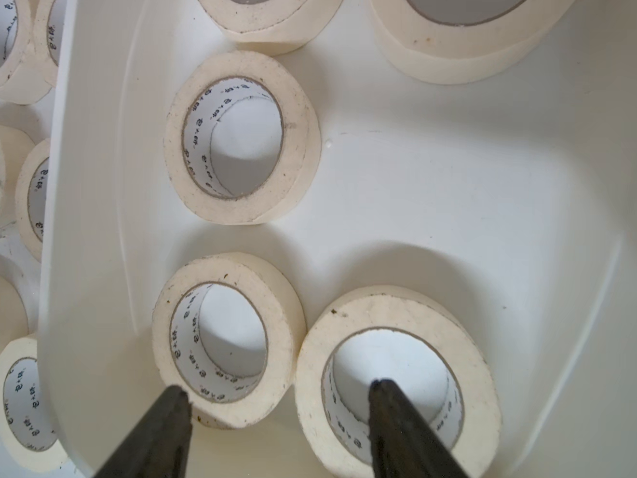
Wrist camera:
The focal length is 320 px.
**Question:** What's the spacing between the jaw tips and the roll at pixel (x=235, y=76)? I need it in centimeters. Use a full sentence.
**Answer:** The roll at pixel (x=235, y=76) lies roughly 19.8 centimetres from the fingertips.

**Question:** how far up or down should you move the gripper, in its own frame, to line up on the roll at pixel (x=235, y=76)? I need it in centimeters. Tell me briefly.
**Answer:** The gripper should go 7.1 centimetres up.

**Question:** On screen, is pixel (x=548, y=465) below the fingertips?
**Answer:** Yes.

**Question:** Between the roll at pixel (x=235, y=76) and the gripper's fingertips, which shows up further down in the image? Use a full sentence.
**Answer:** In the image, the gripper's fingertips appear further down.

